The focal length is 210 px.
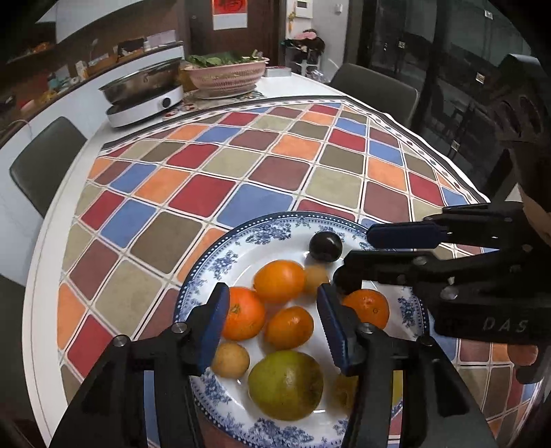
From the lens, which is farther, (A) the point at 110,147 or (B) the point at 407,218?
(A) the point at 110,147

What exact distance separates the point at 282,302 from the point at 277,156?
0.733 ft

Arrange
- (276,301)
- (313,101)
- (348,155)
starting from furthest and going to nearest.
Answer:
(313,101)
(348,155)
(276,301)

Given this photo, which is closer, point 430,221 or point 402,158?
point 430,221

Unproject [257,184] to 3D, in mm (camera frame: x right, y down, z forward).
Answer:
(-20, -64, 263)

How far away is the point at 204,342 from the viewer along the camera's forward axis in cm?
7.5

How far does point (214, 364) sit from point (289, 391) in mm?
58

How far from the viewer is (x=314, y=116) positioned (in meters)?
0.414

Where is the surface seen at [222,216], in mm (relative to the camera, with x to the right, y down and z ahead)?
(-57, -20, 231)

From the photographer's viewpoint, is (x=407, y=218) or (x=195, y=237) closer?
(x=195, y=237)

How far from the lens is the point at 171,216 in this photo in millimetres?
232

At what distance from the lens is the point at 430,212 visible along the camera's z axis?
0.802 ft

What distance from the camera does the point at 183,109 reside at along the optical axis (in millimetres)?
468

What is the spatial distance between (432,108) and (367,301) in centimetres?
147.0

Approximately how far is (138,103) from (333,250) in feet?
1.880

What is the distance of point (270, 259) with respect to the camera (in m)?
0.193

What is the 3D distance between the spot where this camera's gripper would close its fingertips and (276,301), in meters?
0.032

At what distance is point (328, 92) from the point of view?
571mm

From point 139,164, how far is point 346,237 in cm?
34.9

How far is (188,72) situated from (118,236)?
49.0 centimetres

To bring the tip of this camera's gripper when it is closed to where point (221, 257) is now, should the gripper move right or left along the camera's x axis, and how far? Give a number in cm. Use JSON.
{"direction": "left", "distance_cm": 4.6}

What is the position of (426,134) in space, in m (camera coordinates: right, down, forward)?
(1.022, -0.668, 1.025)

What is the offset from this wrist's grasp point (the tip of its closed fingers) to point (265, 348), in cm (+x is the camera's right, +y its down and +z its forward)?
(-0.6, 5.3, 1.6)

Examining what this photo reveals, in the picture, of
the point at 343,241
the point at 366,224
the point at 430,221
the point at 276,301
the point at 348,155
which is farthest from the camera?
the point at 348,155

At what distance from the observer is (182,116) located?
43.0 centimetres

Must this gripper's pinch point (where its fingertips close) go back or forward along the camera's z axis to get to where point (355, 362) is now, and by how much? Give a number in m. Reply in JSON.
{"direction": "back", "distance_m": 0.066}

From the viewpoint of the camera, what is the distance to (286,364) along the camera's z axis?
4.09 inches
